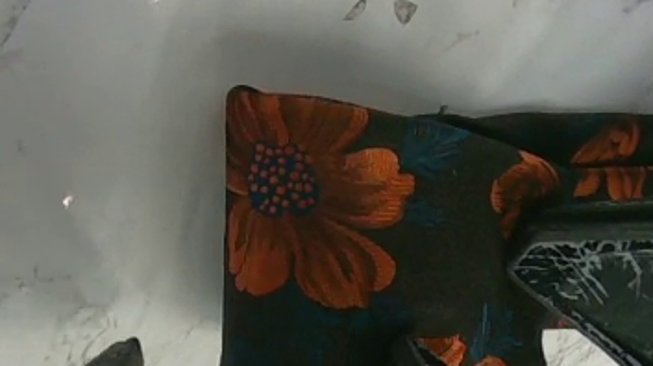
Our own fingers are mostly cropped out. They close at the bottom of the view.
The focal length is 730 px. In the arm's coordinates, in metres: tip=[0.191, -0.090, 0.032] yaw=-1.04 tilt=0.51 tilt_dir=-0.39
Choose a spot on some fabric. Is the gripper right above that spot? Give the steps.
Fabric: at (370, 220)
Spot straight below the gripper: (265, 355)
Gap right in the picture ≈ 0.023 m
Gap up in the picture ≈ 0.027 m
Picture right, in the arm's axes = (cos(yaw), sin(yaw)) = (cos(-1.04), sin(-1.04)) = (0.506, -0.862)
Picture up, in the arm's axes = (-sin(yaw), cos(yaw)) = (0.862, 0.506)
Move = gap right × picture right + gap up × picture up = 0.023 × (0.506, -0.862) + 0.027 × (0.862, 0.506) = (0.035, -0.006) m
New position = tip + move = (0.191, -0.090) + (0.035, -0.006) = (0.226, -0.096) m
Length of the move = √(0.035² + (-0.006)²) = 0.036 m
Lined up (within 0.02 m)? 0.036 ≥ 0.02, so no
